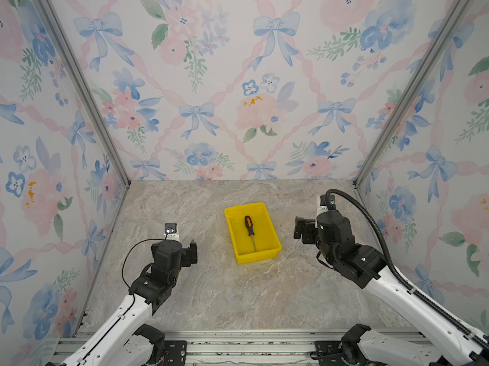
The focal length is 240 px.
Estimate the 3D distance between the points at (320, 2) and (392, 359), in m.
0.979
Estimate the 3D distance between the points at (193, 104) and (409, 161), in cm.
85.8
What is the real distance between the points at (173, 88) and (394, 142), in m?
0.914
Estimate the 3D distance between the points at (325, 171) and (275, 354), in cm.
85.7
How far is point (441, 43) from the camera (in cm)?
75.3
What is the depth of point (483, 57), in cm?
64.9
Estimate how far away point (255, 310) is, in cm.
84.6
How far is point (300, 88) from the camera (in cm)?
90.7
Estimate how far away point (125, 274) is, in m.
0.925
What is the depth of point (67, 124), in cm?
83.0
